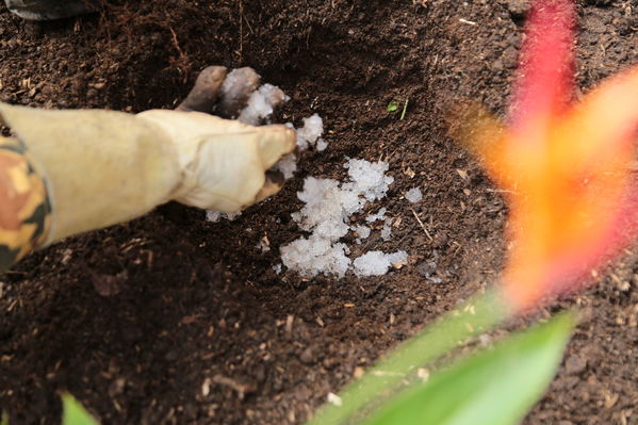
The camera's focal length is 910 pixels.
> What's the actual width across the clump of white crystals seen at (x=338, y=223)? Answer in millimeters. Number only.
122
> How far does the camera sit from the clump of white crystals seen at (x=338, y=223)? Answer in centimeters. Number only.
89.1
